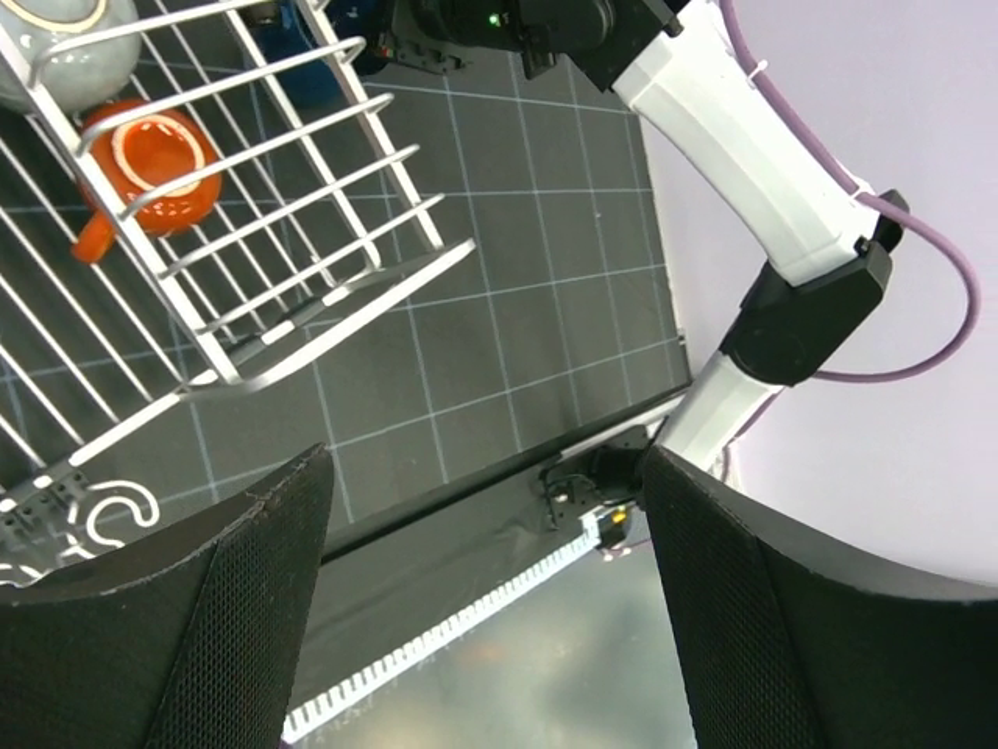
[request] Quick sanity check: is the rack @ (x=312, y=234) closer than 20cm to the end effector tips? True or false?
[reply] false
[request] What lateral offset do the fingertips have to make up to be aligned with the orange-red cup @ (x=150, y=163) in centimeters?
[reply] That's 20.8cm to the left.
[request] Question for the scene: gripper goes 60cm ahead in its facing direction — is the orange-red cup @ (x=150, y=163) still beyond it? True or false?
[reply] false
